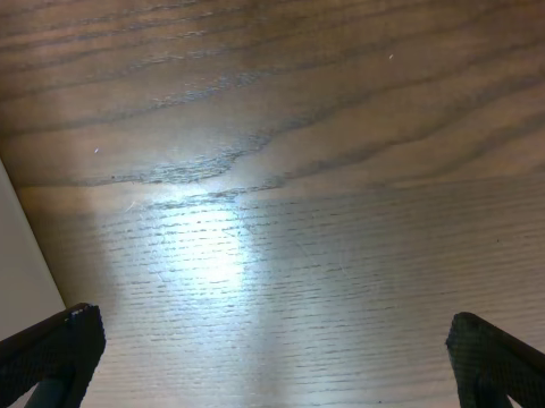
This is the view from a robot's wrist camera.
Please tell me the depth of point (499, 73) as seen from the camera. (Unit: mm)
154 mm
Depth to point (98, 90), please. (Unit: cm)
16.3 cm
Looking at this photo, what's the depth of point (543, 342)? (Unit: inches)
8.8 in
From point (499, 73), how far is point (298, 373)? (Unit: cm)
20.5 cm
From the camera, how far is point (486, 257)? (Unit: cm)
19.7 cm
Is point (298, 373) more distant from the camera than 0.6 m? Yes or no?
No
